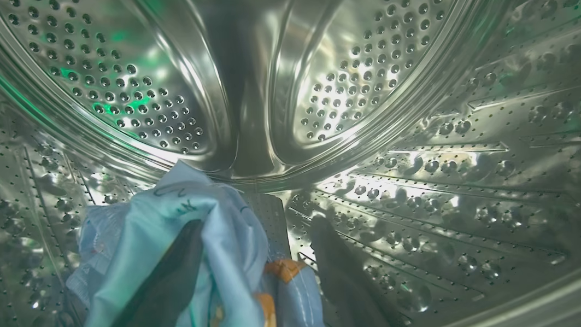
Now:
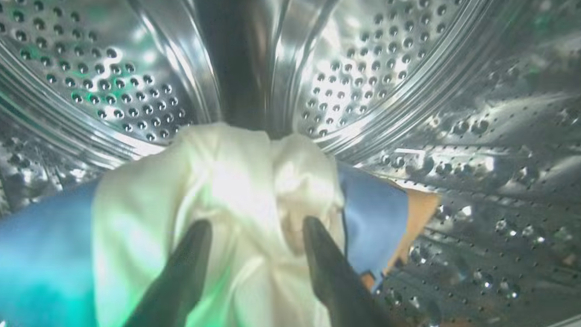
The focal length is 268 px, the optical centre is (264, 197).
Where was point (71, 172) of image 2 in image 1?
[93, 175]
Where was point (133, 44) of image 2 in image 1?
[151, 60]
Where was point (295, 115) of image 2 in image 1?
[296, 121]
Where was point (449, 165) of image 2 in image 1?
[436, 163]
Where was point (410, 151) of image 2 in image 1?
[402, 152]
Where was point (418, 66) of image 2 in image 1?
[406, 75]
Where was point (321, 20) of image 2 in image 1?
[316, 37]
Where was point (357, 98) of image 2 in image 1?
[352, 105]
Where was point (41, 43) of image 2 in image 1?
[69, 61]
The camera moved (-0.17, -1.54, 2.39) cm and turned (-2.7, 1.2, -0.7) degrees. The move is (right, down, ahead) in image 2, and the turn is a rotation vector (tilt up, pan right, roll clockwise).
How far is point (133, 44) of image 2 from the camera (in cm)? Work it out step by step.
Same point in image 1: (151, 60)
Lens distortion: small
With the camera's turn undone = (151, 60) rotated by (2.7, -1.2, 0.7) degrees = (143, 41)
Disparity in x = 143 − 133 = 10 px
Pixels from centre = 143 − 264 = -121 px
Depth = (focal length × move right − pixels from centre × move ahead) / disparity = (268 × (-0.17) − (-121) × 2.39) / 10 = (-45.56 − (-289.19)) / 10 = 243.63 / 10 = 24.4 cm
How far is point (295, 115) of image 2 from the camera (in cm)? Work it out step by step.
Same point in image 1: (296, 121)
Lens distortion: small
With the camera's turn undone = (296, 121) rotated by (2.7, -1.2, 0.7) degrees = (292, 108)
Disparity in y = 108 − 115 = -7 px, too small to triangulate
Depth by eye ≈ 30.1 cm
